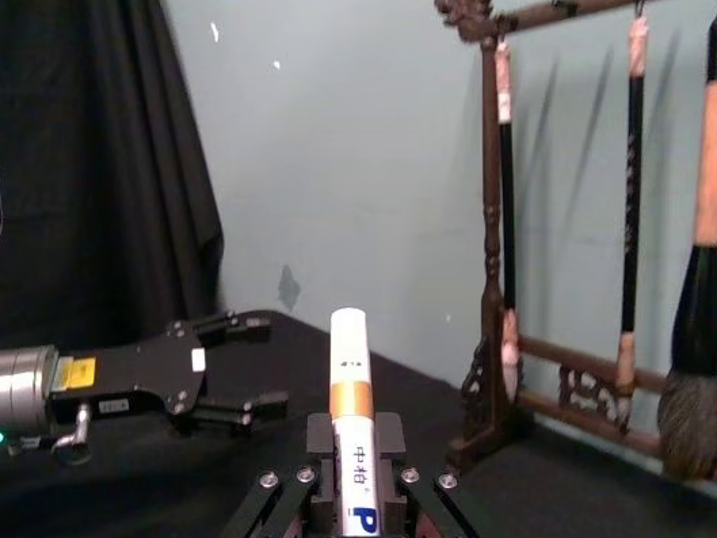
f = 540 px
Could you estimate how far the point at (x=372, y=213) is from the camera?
24.7 inches
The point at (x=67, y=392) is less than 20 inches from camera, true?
Yes
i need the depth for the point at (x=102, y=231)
35.7 inches
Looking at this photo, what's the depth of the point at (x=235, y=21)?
30.7 inches
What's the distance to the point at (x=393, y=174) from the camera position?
23.0 inches
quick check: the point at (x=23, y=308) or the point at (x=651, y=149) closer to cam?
The point at (x=651, y=149)
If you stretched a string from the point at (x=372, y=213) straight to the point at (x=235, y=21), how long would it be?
15.6 inches
